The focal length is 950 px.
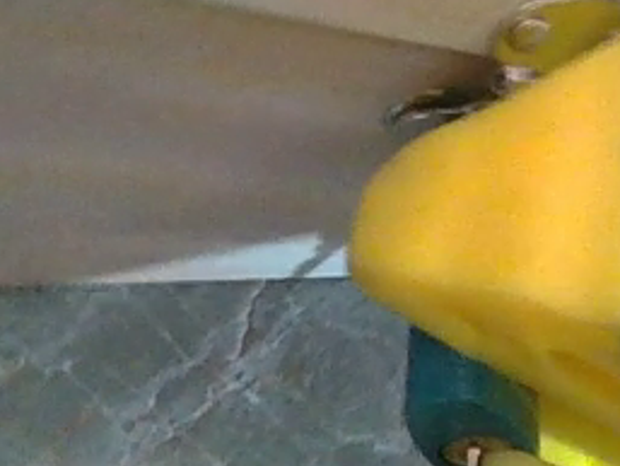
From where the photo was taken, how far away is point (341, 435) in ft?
0.521

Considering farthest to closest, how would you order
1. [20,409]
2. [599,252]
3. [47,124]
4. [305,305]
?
1. [305,305]
2. [20,409]
3. [47,124]
4. [599,252]

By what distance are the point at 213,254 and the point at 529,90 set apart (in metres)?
0.071

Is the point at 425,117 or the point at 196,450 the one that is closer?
the point at 425,117

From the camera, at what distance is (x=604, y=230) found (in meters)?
0.077

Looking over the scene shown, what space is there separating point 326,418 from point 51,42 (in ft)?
0.279

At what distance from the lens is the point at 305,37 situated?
10.3 centimetres

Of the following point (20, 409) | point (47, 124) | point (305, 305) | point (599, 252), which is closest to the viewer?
point (599, 252)

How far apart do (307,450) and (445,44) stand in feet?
0.250

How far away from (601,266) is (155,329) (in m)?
0.091

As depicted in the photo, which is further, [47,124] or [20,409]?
[20,409]

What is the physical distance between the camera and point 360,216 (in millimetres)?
100

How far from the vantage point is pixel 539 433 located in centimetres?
9.3

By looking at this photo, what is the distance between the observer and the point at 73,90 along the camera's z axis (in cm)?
10.3

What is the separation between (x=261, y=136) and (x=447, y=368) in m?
0.042

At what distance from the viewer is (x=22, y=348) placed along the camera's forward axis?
14.2 cm

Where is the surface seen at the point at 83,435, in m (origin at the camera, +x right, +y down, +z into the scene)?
(-0.031, 0.028, 0.140)

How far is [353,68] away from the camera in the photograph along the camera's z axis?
0.111 metres

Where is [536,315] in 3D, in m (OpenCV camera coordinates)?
(0.019, 0.007, 0.079)

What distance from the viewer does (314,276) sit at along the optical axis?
0.562ft

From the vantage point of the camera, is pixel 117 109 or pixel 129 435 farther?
pixel 129 435

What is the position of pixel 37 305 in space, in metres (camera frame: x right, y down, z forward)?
(-0.039, 0.010, 0.146)

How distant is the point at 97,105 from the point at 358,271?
0.034m
